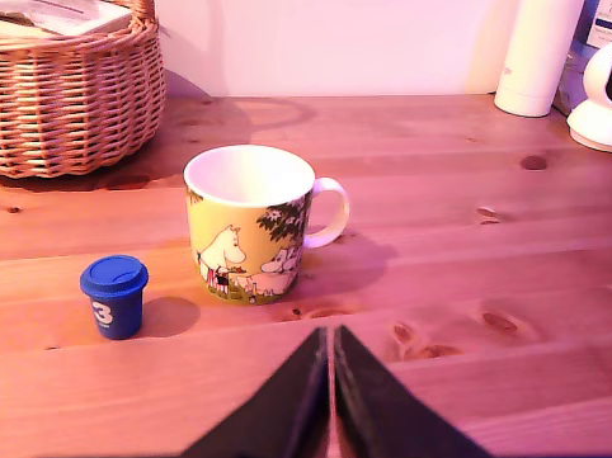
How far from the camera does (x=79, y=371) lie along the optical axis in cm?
31.8

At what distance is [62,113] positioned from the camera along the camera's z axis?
1.450 ft

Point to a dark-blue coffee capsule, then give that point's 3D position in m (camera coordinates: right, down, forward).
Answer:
(114, 296), at (-0.103, 0.036, 0.312)

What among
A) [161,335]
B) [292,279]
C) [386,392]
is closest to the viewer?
[386,392]

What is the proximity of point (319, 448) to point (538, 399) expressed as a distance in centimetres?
25.2

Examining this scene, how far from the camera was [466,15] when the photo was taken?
73.0 centimetres

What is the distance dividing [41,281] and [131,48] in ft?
0.684

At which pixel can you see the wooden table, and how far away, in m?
(505, 277), 0.423 m

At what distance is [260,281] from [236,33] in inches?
15.92

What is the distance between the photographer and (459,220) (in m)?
0.490

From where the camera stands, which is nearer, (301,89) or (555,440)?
(555,440)

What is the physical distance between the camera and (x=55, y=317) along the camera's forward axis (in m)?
0.351

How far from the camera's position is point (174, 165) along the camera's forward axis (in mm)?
533

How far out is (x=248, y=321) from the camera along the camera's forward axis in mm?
362

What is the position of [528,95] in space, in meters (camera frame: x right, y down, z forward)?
(0.273, -0.164, 0.709)

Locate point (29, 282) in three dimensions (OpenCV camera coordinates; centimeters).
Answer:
(-18.0, 3.5, 37.7)

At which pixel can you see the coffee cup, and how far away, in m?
(254, 223), 0.335 m

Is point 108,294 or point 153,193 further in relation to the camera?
point 153,193

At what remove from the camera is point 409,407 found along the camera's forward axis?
93 mm

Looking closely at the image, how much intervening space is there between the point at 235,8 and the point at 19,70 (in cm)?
29.9
